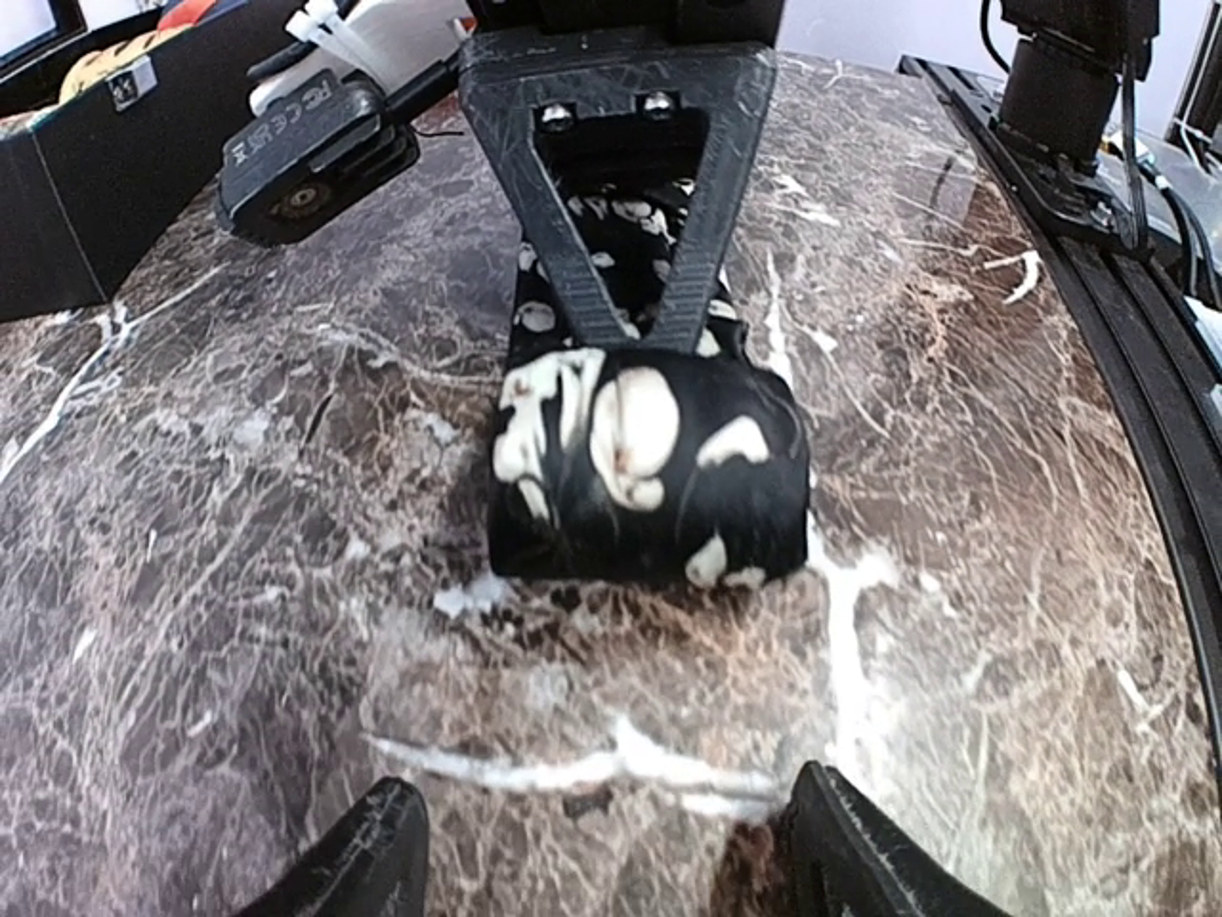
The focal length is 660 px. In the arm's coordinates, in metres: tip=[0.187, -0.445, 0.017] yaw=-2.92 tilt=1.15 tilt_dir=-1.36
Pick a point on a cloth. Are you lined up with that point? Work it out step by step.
Cloth: at (652, 467)
Spot straight below the gripper: (608, 816)
Gap right in the image ~ 0.005 m
Gap up in the image ~ 0.042 m
Image right, in the arm's axes = (cos(yaw), sin(yaw)) = (cos(-2.92), sin(-2.92)) = (-0.976, -0.220)
Image up, in the arm's axes = (-sin(yaw), cos(yaw)) = (0.220, -0.976)
Move = gap right * image right + gap up * image up = 0.005 * (-0.976, -0.220) + 0.042 * (0.220, -0.976) = (0.004, -0.042) m
New position = tip + move = (0.187, -0.445) + (0.004, -0.042) = (0.191, -0.487) m
Length of the move = sqrt(0.004**2 + (-0.042)**2) = 0.042 m
Lined up (within 0.02 m)? 0.042 >= 0.02, so no
